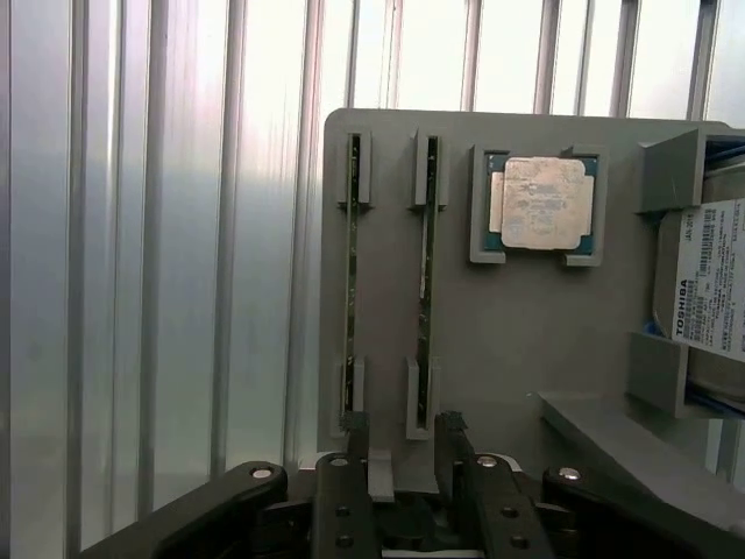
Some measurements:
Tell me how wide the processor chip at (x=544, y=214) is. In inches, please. 1.9 inches.
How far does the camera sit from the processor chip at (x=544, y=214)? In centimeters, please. 21.8 centimeters.
